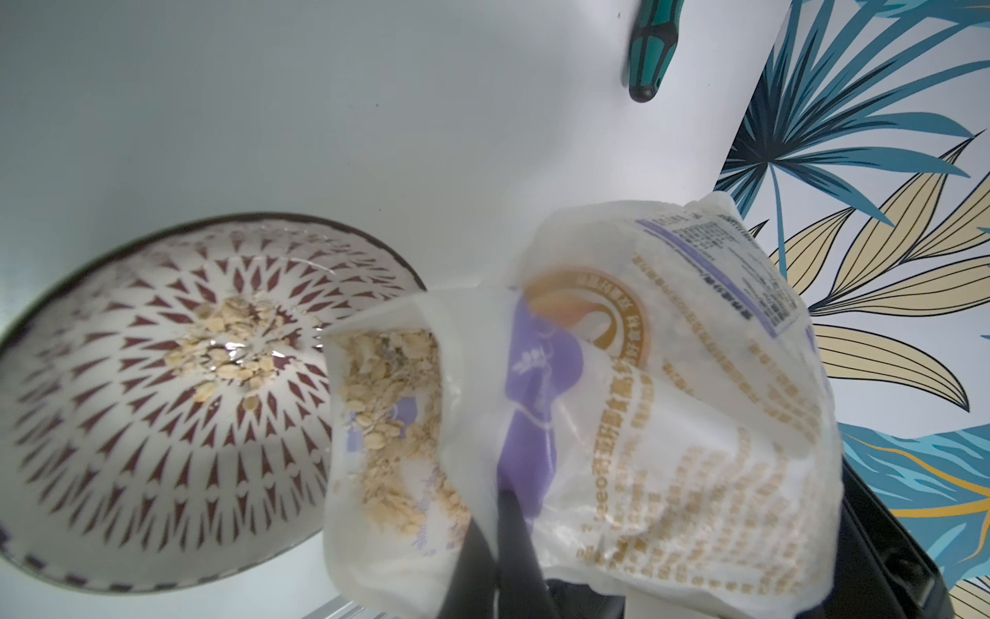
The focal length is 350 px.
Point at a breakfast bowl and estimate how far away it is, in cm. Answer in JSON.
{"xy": [107, 455], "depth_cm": 10.1}
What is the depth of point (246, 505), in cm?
12.8
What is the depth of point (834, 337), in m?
0.474
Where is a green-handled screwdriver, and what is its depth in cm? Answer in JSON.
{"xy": [650, 48], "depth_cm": 24.1}
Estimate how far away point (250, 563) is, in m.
0.117
